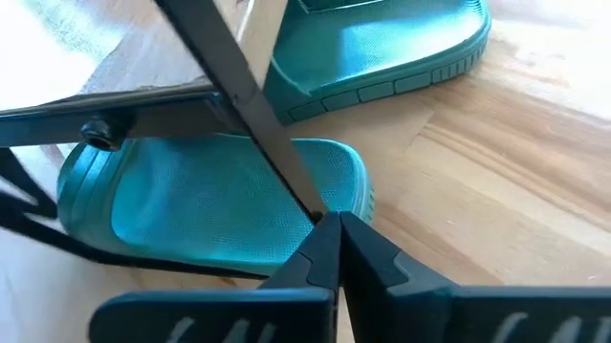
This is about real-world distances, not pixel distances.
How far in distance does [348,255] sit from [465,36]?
0.195 meters

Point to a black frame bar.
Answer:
[243, 105]

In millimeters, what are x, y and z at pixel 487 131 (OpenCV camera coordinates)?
(116, -26, 195)

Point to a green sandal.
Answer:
[220, 203]

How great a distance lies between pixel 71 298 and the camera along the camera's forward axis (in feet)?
0.769

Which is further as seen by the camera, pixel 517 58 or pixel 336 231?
pixel 517 58

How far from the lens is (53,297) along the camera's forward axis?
0.240 m

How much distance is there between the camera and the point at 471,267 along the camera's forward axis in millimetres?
162

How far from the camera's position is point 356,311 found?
0.260 feet

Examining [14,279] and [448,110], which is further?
[14,279]

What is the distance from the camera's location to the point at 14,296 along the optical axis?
253 mm

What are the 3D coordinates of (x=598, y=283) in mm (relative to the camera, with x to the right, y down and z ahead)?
(137, 52, 142)

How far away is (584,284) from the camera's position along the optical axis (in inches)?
5.65

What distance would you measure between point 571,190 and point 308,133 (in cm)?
16.5

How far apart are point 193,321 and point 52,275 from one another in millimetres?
298

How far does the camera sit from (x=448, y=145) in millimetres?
198

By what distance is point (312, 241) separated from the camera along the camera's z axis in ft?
0.262

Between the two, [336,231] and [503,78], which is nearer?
[336,231]

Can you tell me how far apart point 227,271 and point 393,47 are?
19.6 cm
